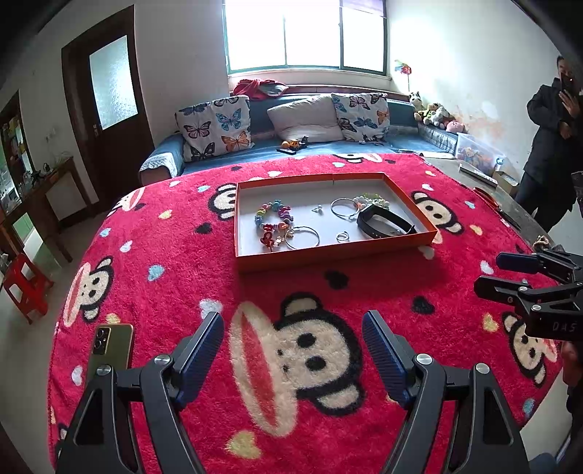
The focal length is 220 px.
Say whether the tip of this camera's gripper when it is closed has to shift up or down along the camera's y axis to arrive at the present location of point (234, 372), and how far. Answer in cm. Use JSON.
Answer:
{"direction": "down", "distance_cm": 8.2}

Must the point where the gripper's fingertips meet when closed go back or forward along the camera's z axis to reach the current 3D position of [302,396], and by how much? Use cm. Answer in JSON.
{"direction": "forward", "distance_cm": 4.4}

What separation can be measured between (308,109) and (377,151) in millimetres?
663

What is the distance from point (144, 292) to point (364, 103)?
2.12 meters

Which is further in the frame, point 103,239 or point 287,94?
point 287,94

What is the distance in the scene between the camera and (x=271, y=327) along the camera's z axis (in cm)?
22.8

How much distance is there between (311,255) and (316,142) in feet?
5.24

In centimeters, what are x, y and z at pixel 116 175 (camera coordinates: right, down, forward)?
(-184.4, -81.7, 171.0)

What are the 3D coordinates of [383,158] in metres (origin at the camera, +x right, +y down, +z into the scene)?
(0.258, -0.267, 0.554)

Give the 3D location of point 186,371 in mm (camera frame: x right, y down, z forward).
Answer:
(-40, 45, 71)

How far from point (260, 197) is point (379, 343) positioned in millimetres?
356

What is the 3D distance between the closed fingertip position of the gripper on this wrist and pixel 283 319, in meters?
0.11

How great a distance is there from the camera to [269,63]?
1.92m

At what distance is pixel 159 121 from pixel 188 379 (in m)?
2.17

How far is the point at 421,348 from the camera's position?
0.644 feet

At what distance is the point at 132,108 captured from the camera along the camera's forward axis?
1.46 meters

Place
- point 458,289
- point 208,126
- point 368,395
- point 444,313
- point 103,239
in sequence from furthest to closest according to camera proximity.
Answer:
point 208,126
point 103,239
point 458,289
point 444,313
point 368,395

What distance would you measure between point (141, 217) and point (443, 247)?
0.58 meters

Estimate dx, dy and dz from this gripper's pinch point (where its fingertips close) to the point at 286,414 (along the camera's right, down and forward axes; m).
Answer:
(-0.005, 0.109, 0.032)

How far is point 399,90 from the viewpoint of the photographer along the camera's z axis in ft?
6.62

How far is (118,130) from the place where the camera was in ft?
4.78

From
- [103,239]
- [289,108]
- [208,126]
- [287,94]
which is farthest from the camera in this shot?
[287,94]

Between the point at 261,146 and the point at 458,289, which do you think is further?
the point at 261,146

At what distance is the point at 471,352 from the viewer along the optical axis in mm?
180

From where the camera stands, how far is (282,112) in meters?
1.54

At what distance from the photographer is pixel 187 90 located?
138.1 cm
